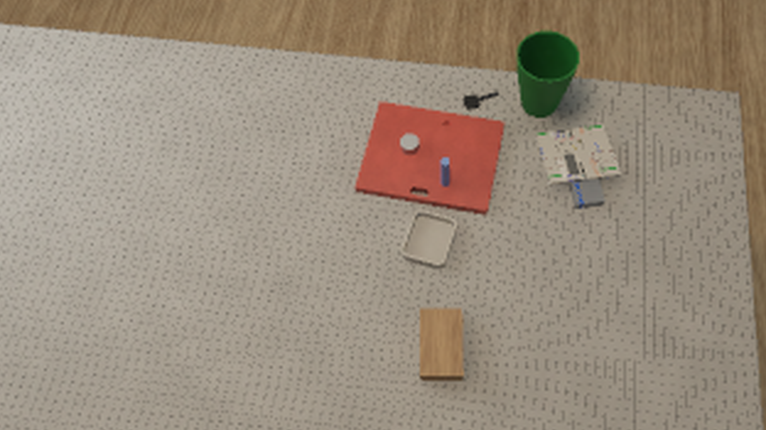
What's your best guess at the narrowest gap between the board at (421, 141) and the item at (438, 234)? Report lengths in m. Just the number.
0.017

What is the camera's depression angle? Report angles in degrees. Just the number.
64

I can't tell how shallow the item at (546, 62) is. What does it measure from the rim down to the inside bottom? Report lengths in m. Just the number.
0.110

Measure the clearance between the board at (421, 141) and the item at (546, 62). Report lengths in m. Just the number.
0.038

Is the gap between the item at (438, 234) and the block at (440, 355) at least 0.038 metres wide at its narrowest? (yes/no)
yes

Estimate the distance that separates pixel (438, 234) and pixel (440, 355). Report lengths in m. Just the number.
0.173

